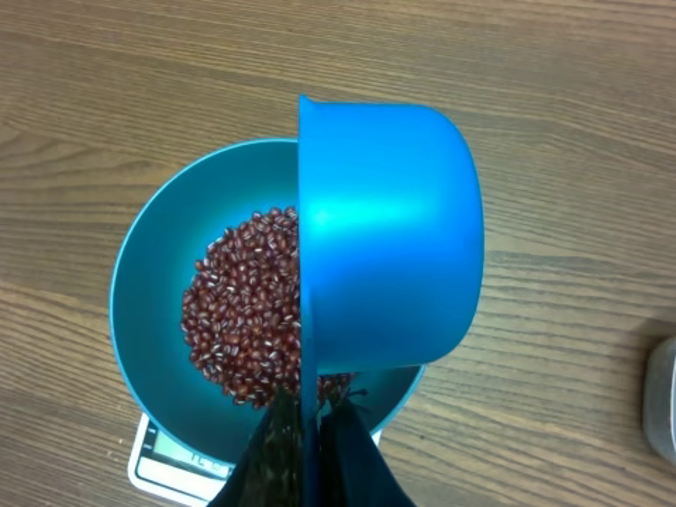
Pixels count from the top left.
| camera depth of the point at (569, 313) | 0.321 m |
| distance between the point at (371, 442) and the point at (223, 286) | 0.223 m |
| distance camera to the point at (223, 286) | 0.280 m |
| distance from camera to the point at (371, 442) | 0.071 m |
